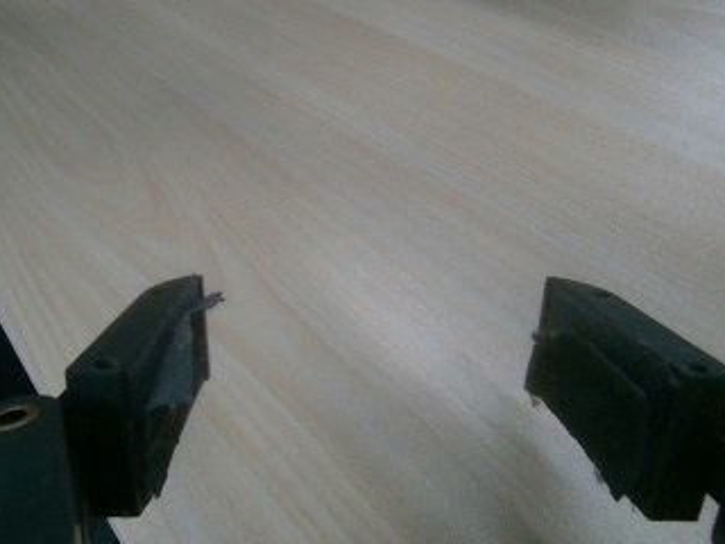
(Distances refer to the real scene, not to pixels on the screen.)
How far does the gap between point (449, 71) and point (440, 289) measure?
98 millimetres

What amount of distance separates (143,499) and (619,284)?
129 millimetres

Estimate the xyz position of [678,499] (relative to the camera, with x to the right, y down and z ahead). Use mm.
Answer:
(40, 29, 66)

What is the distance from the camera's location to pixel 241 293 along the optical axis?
15.5cm

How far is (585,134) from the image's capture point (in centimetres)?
17.0

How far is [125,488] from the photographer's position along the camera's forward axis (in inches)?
2.63

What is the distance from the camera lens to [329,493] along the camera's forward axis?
0.398 feet

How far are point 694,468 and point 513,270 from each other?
3.38 inches

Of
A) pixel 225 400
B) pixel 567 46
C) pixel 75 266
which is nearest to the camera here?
pixel 225 400

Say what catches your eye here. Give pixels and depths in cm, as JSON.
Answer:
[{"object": "pale wooden table", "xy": [390, 171], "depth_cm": 17.3}]

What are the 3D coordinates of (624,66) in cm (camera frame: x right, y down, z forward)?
(9.4, -7.4, 18.4)

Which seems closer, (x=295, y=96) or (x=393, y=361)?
(x=393, y=361)

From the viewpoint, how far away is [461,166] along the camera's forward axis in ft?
0.56

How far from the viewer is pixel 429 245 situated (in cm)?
15.5

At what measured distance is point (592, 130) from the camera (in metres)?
0.17

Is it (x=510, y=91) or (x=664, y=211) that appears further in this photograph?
(x=510, y=91)

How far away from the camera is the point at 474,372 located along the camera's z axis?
0.436 ft

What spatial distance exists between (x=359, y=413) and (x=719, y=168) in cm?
13.1
